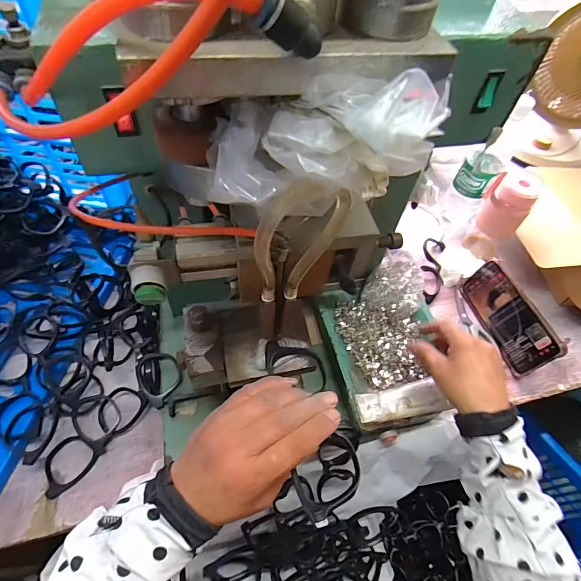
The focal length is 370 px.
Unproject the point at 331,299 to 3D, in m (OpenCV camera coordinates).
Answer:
(0.056, 0.013, 0.510)

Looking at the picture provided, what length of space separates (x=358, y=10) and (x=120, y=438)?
472 mm

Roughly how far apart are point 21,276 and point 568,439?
1633mm

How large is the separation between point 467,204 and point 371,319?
1.215 feet

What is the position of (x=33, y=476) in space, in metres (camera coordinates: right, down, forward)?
(-0.284, 0.206, 0.411)

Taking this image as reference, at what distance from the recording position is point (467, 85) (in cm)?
26.7

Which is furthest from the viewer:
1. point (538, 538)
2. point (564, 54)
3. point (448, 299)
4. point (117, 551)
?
point (564, 54)

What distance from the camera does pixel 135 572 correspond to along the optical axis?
0.248 m

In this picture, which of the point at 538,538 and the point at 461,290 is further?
the point at 461,290

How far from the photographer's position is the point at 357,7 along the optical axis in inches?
5.82

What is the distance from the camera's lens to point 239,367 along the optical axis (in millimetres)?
317

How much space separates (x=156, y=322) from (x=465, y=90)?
41.1 centimetres

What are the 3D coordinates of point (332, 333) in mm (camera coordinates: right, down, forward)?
(53, 55, 473)

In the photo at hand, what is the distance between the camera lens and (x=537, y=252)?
62.2cm

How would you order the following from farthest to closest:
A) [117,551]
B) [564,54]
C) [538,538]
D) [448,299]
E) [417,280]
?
[564,54]
[448,299]
[417,280]
[538,538]
[117,551]

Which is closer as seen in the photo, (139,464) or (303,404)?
(303,404)

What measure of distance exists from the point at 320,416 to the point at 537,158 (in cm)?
91.0

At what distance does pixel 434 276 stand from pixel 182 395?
44.6 centimetres

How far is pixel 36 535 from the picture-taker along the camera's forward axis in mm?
385

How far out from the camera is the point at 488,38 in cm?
24.2

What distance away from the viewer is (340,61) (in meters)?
0.141

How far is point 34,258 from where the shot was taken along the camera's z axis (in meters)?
0.559
